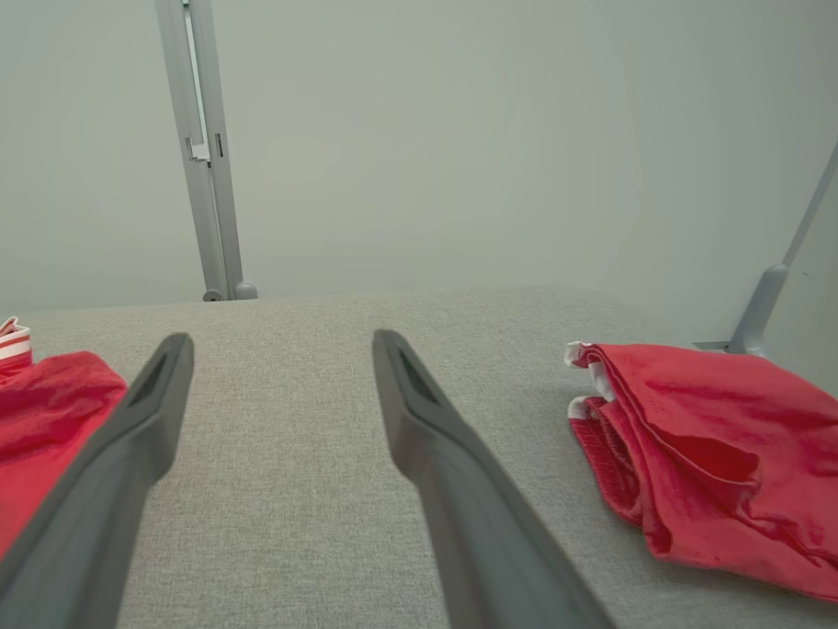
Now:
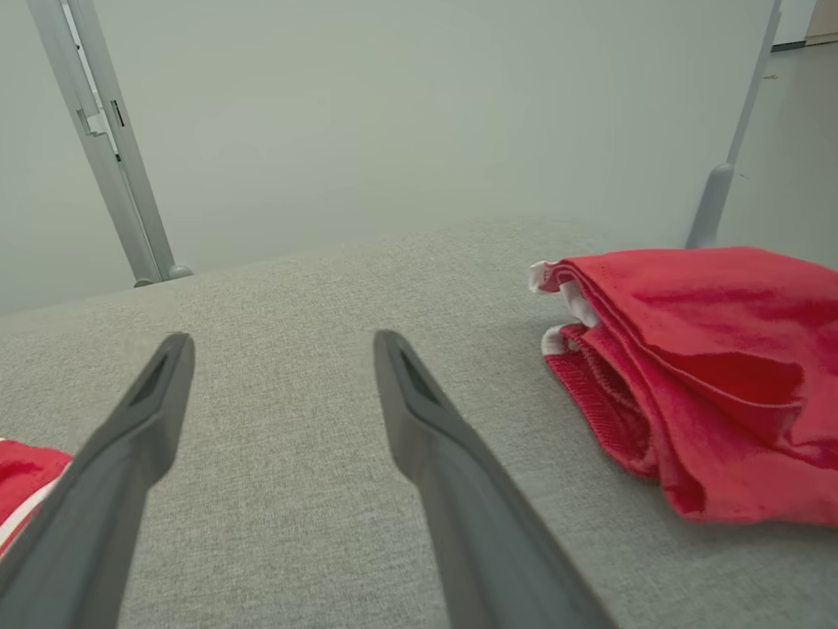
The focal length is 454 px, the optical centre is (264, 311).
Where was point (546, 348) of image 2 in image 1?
[571, 412]
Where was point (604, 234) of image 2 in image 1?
[643, 321]
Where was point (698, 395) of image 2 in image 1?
[681, 467]
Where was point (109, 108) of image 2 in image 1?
[213, 140]
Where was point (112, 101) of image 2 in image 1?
[216, 134]
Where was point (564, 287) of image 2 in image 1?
[592, 366]
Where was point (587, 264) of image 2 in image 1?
[612, 351]
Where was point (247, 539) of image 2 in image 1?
[317, 517]
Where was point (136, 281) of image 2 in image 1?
[207, 291]
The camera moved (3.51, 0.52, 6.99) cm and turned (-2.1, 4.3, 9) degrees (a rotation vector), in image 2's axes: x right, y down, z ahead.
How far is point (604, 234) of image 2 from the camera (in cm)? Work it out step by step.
Same point in image 1: (643, 321)
Lens distortion: too large to triangulate
Depth by eye ≈ 38.8 cm
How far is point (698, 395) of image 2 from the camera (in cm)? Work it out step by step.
Same point in image 1: (681, 467)
Lens distortion: too large to triangulate
Depth by eye ≈ 16.5 cm
